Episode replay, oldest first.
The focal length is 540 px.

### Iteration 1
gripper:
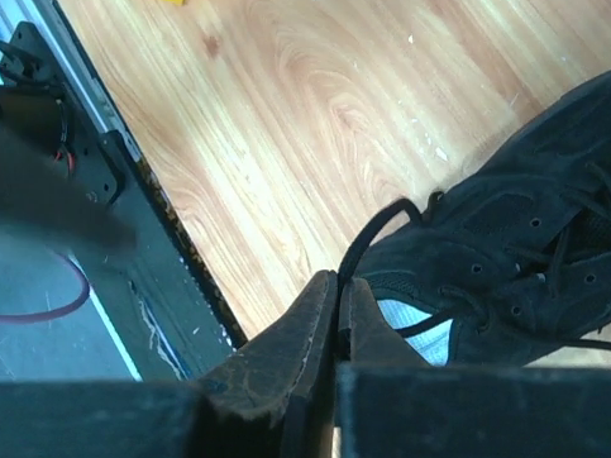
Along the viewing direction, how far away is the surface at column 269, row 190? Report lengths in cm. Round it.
39
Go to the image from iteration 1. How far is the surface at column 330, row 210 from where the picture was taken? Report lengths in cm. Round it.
37
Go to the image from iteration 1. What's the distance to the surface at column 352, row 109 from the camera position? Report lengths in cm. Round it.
35

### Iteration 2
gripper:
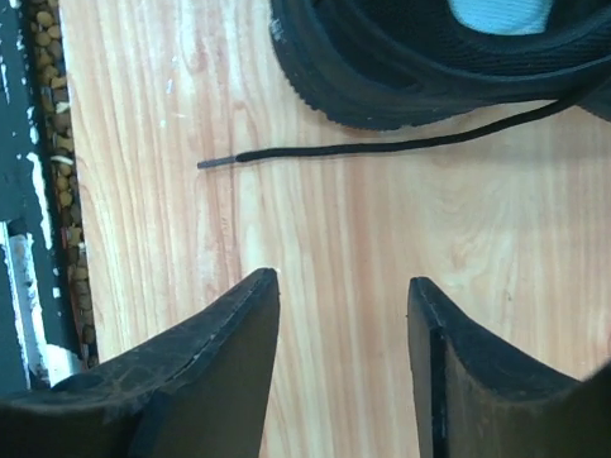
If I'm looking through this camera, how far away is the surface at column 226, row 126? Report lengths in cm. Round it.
25
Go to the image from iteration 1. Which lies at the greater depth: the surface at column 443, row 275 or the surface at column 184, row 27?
surface at column 184, row 27
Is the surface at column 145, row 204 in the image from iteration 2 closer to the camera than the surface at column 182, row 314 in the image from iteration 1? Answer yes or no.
Yes
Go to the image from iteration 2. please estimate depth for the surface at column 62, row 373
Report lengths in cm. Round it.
26
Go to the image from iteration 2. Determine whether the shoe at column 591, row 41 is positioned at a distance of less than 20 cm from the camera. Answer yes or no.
Yes
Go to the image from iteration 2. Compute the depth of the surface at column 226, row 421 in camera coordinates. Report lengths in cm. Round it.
10
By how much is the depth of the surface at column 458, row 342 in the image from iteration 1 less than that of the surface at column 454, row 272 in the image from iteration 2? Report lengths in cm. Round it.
5
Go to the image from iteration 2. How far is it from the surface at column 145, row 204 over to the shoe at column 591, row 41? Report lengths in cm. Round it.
19
